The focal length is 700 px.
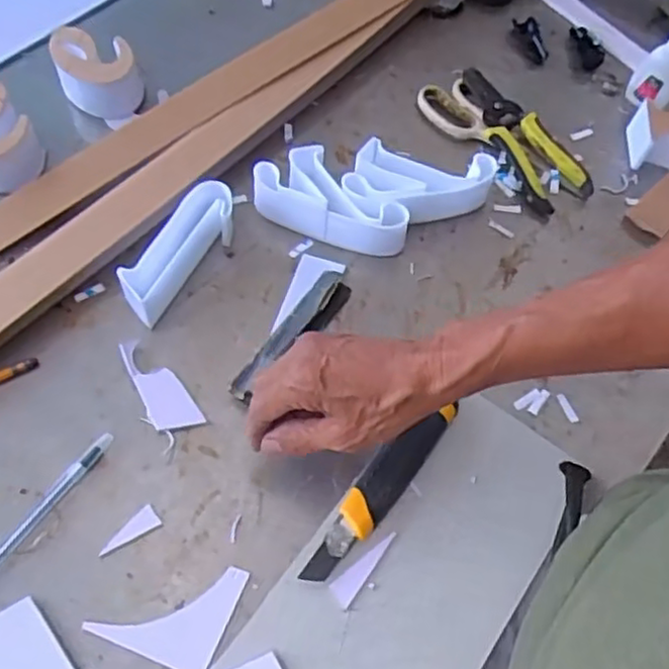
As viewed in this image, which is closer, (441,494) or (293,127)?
(441,494)

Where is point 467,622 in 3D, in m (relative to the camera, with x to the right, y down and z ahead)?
(0.089, 0.193, 0.472)

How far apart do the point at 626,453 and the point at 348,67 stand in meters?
0.45

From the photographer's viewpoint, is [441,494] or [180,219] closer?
[441,494]

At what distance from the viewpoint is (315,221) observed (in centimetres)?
60.6

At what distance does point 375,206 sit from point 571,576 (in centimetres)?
33.2

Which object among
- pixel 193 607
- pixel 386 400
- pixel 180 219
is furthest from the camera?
pixel 180 219

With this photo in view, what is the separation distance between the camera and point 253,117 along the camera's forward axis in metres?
0.67

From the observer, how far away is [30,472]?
1.653 ft

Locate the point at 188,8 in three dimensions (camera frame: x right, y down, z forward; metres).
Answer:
(-0.155, -0.346, 0.745)

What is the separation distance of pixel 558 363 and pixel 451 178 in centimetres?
25.4

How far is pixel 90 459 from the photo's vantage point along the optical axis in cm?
50.3

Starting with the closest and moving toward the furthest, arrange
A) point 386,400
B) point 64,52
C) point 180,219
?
point 386,400
point 180,219
point 64,52

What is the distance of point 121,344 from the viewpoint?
0.55 meters

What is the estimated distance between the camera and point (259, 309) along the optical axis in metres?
0.58

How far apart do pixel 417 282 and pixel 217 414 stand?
0.21 metres

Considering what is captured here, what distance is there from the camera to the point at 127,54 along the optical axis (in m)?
0.66

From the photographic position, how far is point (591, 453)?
0.55 meters

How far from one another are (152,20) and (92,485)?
1.569 ft

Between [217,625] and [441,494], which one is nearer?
[217,625]

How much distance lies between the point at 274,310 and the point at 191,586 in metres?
0.22

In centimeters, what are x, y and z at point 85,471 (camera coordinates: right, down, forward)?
(-17.7, 9.7, 49.9)

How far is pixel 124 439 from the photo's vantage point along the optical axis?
1.707 feet
